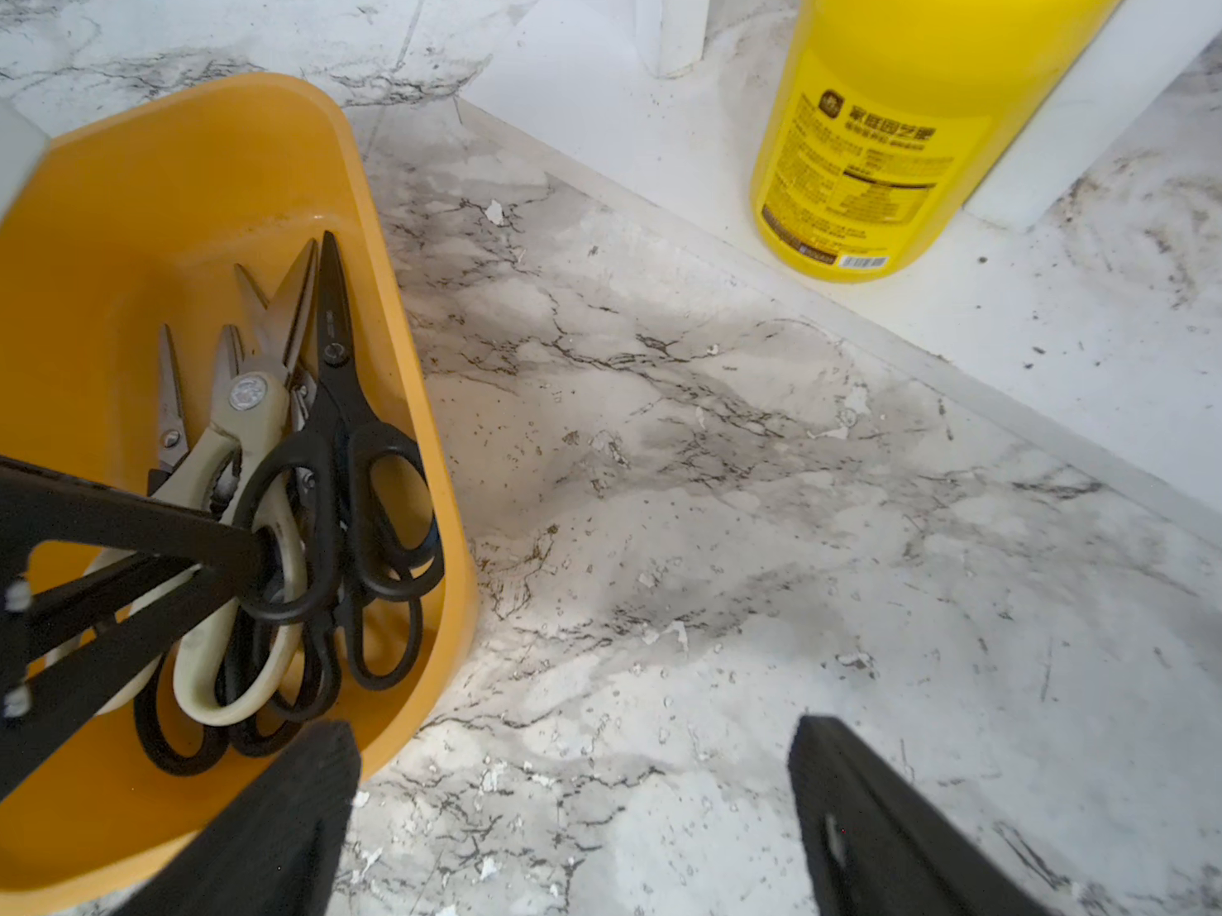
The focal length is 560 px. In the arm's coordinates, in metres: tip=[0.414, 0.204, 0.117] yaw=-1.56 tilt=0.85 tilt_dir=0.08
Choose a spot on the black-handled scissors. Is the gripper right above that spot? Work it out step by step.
Black-handled scissors: pixel (363, 565)
Where the gripper would land: (581, 717)
Offset right in the picture ~ -0.070 m
Offset up in the picture ~ 0.044 m
Picture right, in the arm's axes = (cos(yaw), sin(yaw)) = (cos(-1.56), sin(-1.56)) = (0.011, -1.000)
Picture up, in the arm's axes = (-sin(yaw), cos(yaw)) = (1.000, 0.011)
Move = offset right * picture right + offset up * picture up = -0.070 * (0.011, -1.000) + 0.044 * (1.000, 0.011) = (0.043, 0.070) m
Target = tip + move = (0.414, 0.204) + (0.043, 0.070) = (0.457, 0.274) m
Distance to move = sqrt(0.043**2 + 0.070**2) = 0.082 m
Lined up (within 0.02 m)? 0.082 >= 0.02, so no
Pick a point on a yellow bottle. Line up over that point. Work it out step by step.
Yellow bottle: pixel (936, 42)
Where the gripper would land: (581, 717)
Offset right in the picture ~ 0.090 m
Offset up in the picture ~ 0.144 m
Picture right, in the arm's axes = (cos(yaw), sin(yaw)) = (cos(-1.56), sin(-1.56)) = (0.011, -1.000)
Picture up, in the arm's axes = (-sin(yaw), cos(yaw)) = (1.000, 0.011)
Move = offset right * picture right + offset up * picture up = 0.090 * (0.011, -1.000) + 0.144 * (1.000, 0.011) = (0.145, -0.088) m
Target = tip + move = (0.414, 0.204) + (0.145, -0.088) = (0.559, 0.116) m
Distance to move = sqrt(0.145**2 + (-0.088)**2) = 0.170 m
Lined up already (within 0.02 m)? 0.170 >= 0.02, so no
